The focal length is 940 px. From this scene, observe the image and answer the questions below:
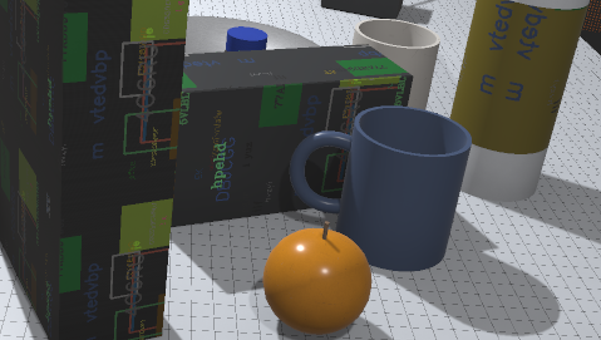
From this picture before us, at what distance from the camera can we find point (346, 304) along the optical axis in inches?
20.02

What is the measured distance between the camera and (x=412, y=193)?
0.58m

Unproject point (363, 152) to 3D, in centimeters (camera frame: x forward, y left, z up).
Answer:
(58.7, -3.9, 1.1)

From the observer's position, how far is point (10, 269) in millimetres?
551

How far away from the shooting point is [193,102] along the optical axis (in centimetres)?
57.9

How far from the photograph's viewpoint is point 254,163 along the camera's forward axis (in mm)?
622

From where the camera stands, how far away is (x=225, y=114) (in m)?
0.59

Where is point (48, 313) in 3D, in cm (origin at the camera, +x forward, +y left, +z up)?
(49.1, 13.3, -7.5)

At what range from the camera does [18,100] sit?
1.606 ft

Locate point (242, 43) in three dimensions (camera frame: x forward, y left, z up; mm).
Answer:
(682, 42, 92)

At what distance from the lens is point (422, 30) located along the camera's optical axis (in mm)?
780

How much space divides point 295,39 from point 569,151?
0.28 metres

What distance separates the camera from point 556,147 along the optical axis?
0.82 meters
